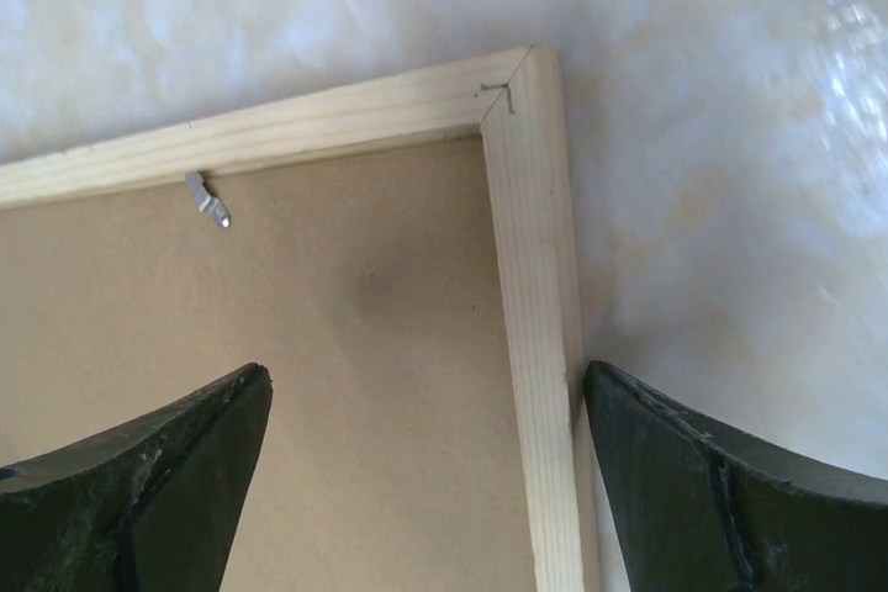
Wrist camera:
Question: tool tip to the board at [326, 321], distance please
Answer: Distance is 50 millimetres.

